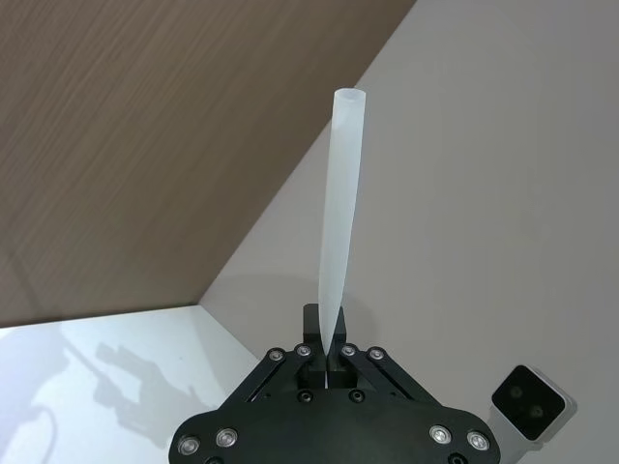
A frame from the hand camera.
how far the point at (191, 280) from the straw at pixel (339, 213)
Use m. Answer in JSON. -> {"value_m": 0.627}
Estimate the distance that separates the point at (437, 182) and the point at (210, 112). Use m. Answer in JSON. -> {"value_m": 0.388}
Which one's further back, the straw at pixel (339, 213) or the point at (210, 112)? Answer in JSON. -> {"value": "point at (210, 112)"}
Which one is more distant from the lens: the point at (437, 182) or the point at (28, 182)? Answer in JSON. -> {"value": "point at (437, 182)"}
